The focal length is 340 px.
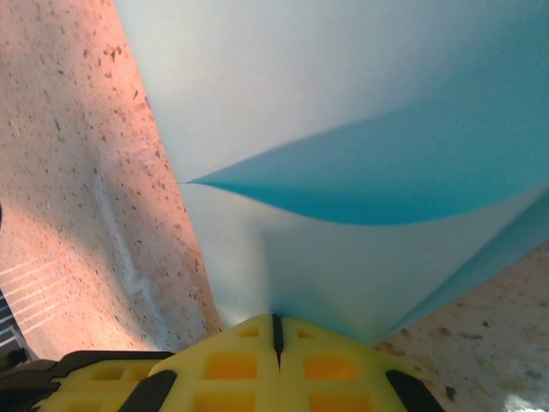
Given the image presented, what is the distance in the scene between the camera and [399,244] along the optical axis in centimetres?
6.3

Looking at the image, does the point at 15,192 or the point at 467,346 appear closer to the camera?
the point at 467,346

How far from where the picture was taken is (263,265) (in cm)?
8.9

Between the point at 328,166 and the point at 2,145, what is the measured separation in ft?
0.741

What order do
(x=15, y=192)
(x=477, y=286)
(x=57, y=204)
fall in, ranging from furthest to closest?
(x=15, y=192)
(x=57, y=204)
(x=477, y=286)

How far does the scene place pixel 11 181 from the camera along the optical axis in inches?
8.60

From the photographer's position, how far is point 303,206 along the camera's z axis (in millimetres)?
74

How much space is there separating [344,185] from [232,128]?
3.1cm

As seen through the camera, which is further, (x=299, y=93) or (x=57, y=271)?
(x=57, y=271)

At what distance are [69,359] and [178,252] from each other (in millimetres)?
54

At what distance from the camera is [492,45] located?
0.144 feet

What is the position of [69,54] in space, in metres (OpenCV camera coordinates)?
(-0.071, -0.053, 0.114)

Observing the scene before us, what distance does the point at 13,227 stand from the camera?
26.3 cm

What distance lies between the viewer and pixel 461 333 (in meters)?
0.061

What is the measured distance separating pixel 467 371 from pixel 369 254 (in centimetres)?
2.8

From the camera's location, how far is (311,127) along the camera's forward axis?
6.5 cm

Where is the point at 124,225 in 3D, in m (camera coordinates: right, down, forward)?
(-0.060, 0.006, 0.134)

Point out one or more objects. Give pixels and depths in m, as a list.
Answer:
- paper (343, 112): 0.060 m
